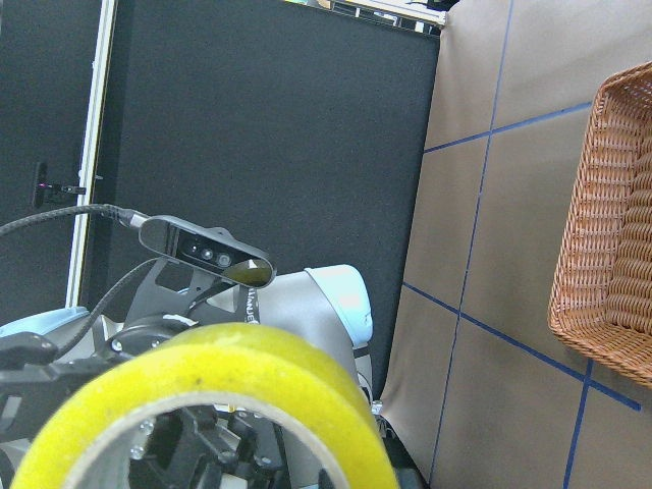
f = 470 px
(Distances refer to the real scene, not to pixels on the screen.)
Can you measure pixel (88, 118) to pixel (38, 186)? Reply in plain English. Around 22 centimeters, point to point.
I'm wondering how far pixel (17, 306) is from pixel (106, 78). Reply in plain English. Roughly 65 centimeters.
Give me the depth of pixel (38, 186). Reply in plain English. Pixel (38, 186) sits about 119 centimeters away.
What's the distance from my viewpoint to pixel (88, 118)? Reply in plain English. Depth: 123 centimeters.
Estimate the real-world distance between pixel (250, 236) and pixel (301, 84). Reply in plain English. Straight line: 46 centimeters.
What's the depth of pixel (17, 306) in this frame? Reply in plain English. Pixel (17, 306) sits about 126 centimeters away.
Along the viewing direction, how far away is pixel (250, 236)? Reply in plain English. 138 centimeters, roughly.
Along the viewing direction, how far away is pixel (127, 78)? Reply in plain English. Estimated at 128 centimeters.
